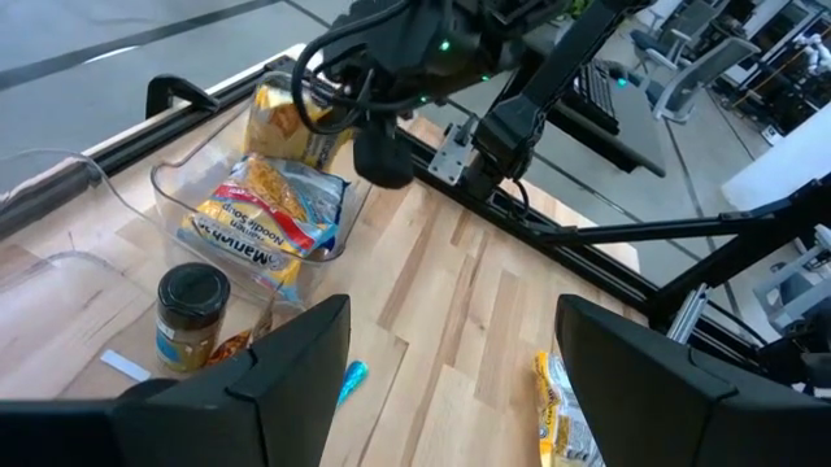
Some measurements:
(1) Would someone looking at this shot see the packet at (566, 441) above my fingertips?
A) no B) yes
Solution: A
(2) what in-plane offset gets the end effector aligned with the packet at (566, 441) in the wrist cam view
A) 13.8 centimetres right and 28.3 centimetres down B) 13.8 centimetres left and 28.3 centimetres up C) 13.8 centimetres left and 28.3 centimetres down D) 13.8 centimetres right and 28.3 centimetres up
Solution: A
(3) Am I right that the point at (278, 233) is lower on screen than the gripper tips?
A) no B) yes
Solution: A
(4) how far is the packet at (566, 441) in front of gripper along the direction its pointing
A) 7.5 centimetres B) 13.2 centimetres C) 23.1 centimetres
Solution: C
